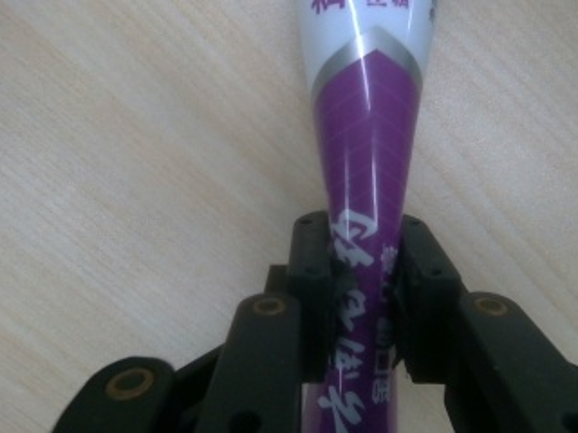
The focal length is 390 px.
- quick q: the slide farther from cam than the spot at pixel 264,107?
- no slide visible
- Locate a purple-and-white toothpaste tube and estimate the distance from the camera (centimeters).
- 369,136, 7.4 cm
